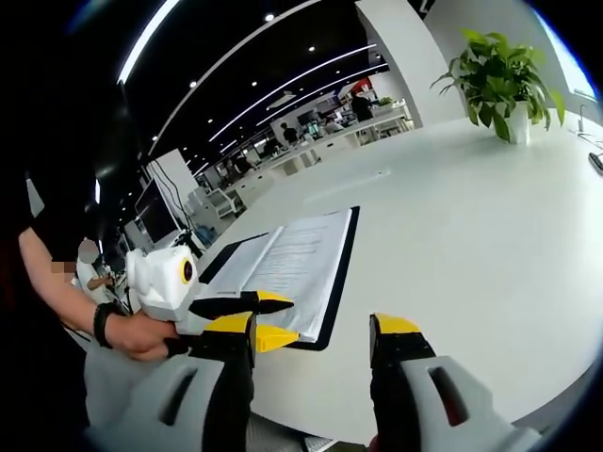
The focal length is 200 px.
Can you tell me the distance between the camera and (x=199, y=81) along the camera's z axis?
82.00 inches

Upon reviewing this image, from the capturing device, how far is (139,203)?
657mm

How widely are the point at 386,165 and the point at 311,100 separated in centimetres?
599.3

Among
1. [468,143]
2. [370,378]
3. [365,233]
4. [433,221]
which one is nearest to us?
[370,378]

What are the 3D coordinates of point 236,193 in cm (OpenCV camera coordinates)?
(-127.7, -65.1, 330.8)

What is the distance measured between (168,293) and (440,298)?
27.2cm

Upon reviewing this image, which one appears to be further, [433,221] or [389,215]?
[389,215]

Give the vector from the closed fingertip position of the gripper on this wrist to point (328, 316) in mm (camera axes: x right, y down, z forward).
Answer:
(19, 42, 97)

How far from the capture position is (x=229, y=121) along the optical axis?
15.060ft

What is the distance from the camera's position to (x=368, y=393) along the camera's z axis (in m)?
0.123

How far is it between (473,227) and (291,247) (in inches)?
12.93

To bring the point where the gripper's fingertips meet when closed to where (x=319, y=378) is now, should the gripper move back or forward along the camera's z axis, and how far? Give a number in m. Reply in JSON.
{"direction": "forward", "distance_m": 0.032}

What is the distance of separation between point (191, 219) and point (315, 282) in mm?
4394

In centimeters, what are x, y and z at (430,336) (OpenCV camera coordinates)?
(11.1, 9.8, 13.9)

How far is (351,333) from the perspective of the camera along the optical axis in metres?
0.188

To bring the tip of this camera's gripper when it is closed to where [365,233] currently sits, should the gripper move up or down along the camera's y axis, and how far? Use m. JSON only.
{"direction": "up", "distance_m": 0.057}

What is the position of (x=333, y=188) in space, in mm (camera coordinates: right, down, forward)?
(75, -132, 620)

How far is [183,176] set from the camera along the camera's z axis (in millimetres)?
3980

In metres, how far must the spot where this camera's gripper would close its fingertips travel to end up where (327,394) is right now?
0.092

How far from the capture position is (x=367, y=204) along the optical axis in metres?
0.416

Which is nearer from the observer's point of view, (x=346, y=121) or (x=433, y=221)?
(x=433, y=221)

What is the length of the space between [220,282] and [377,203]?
40.1cm

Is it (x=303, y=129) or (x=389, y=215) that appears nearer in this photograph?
(x=389, y=215)

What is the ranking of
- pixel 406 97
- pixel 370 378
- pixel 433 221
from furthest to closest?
pixel 406 97 → pixel 433 221 → pixel 370 378

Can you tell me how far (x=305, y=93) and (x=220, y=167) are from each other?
346.1cm

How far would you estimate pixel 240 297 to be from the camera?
0.729 ft

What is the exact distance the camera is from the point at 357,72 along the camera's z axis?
4821 millimetres
